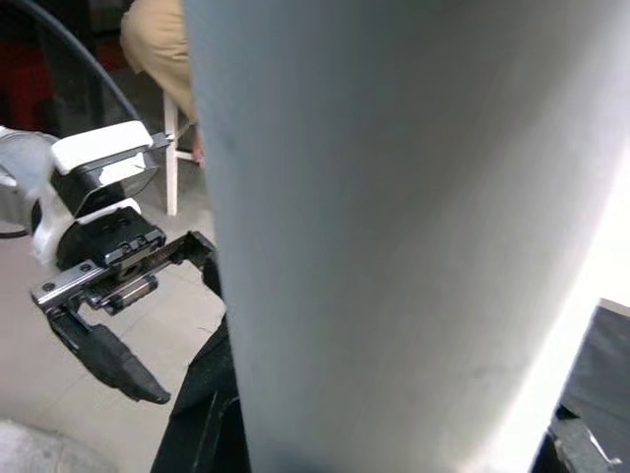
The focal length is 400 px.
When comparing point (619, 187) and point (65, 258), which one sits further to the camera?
point (65, 258)

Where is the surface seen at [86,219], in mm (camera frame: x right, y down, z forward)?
(-128, -8, 218)

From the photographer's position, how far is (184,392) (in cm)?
6.9

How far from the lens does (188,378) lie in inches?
2.82

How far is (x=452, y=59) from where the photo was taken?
0.04 metres

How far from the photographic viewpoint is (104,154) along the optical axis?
0.19m

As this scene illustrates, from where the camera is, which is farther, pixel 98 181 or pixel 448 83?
pixel 98 181

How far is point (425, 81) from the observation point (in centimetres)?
3.8

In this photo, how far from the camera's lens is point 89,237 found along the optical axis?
21.6 centimetres

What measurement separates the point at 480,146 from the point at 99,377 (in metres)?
0.23

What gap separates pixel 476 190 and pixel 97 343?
0.22 meters

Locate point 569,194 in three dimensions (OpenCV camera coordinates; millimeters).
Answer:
(28, -4, 43)

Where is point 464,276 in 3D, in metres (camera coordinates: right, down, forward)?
(0.017, 0.005, 0.045)

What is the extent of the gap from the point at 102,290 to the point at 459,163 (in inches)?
8.89

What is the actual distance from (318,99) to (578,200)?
0.03 metres

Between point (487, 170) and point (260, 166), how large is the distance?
0.082ft

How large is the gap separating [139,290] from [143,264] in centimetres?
1.5

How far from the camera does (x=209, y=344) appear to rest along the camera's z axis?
3.19 inches

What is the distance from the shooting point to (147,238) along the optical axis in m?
0.23

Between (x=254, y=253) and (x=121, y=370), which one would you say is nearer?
(x=254, y=253)

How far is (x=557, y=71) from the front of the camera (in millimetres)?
37
